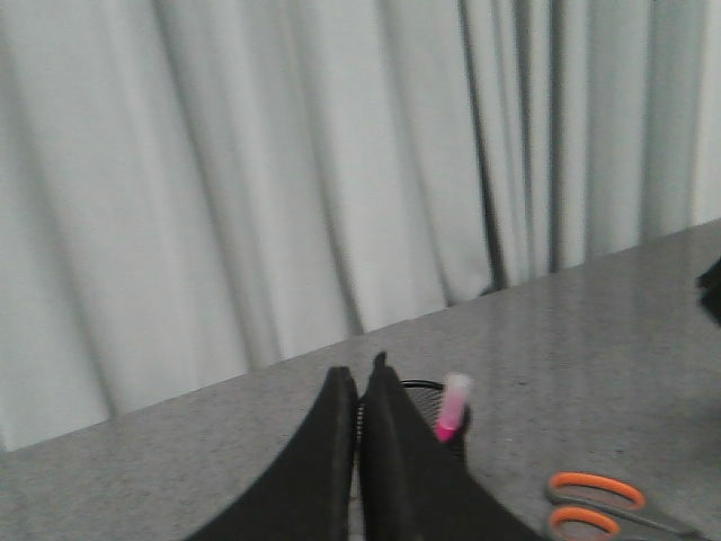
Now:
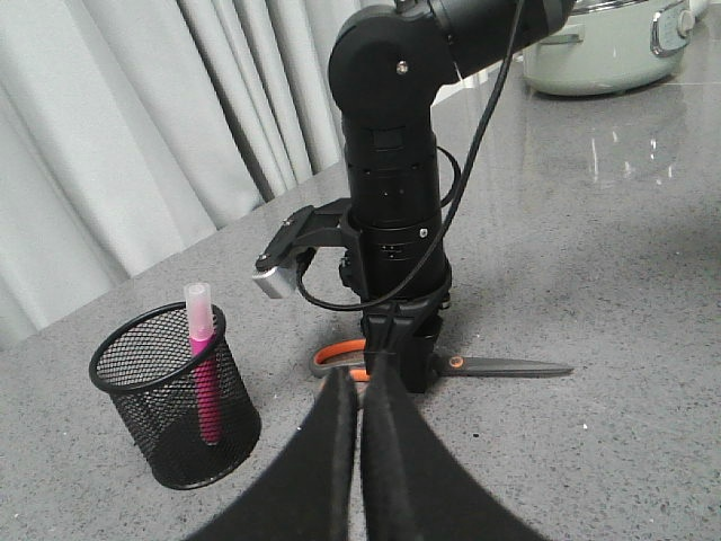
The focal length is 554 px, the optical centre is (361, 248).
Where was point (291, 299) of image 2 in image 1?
[515, 401]
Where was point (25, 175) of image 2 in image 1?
[309, 227]
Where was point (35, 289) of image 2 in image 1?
[291, 323]
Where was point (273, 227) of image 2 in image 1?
[502, 317]
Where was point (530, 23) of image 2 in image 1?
moved
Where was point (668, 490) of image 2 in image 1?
out of view
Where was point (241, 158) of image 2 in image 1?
[484, 243]
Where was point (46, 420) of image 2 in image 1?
hidden
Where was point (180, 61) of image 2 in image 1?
[453, 149]
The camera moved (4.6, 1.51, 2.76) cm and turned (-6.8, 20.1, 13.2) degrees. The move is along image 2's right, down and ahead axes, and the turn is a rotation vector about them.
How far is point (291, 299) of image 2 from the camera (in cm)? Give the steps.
Same point in image 1: (515, 401)
Lens distortion: small
Without the rotation = (515, 401) rotated by (6.8, -20.1, -13.2) degrees = (338, 313)
Disparity in x = 338 - 291 = 47 px
Pixels from centre = 338 - 361 = -23 px
Depth = (focal length × move right - pixels from centre × move ahead) / disparity = (554 × 4.6 - (-23) × 2.76) / 47 = (2548.4 - (-63.48)) / 47 = 2611.88 / 47 = 55.6 cm
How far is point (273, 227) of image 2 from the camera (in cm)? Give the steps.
Same point in image 1: (502, 317)
Lens distortion: small
Without the rotation = (502, 317) rotated by (6.8, -20.1, -13.2) degrees = (310, 239)
Disparity in x = 310 - 273 = 37 px
Pixels from centre = 310 - 361 = -51 px
Depth = (focal length × move right - pixels from centre × move ahead) / disparity = (554 × 4.6 - (-51) × 2.76) / 37 = (2548.4 - (-140.76)) / 37 = 2689.16 / 37 = 72.7 cm
